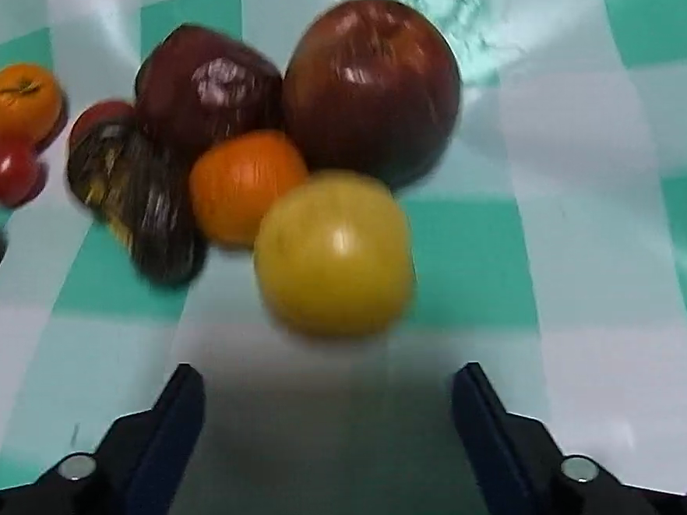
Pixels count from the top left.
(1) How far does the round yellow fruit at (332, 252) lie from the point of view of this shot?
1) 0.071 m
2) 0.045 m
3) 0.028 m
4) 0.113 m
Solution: 4
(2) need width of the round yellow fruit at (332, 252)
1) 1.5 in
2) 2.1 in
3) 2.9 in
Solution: 1
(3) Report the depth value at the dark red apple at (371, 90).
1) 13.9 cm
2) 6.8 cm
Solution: 1
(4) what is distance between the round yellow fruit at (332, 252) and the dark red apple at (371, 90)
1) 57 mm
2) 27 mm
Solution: 1
